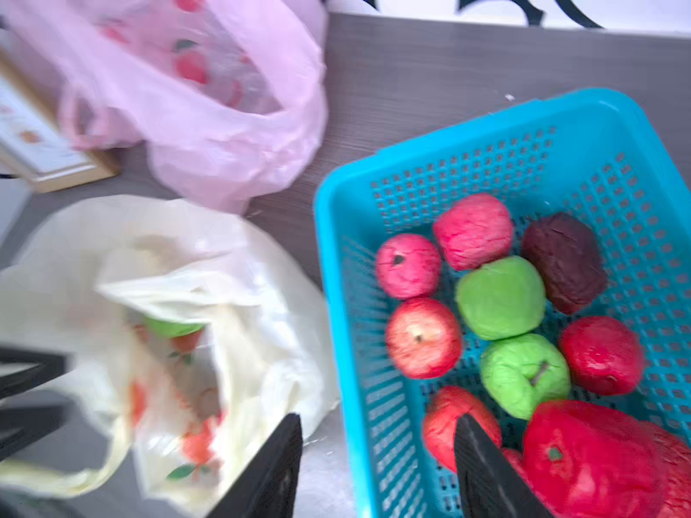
Suppose the image is mirrored across its horizontal midline. Is the green apple at pixel <525, 374> then right or left of centre? right
If the green apple at pixel <525, 374> were knocked straight sideways toward the closer of the photo's left and right edges, which edge would it head for, right or left? right
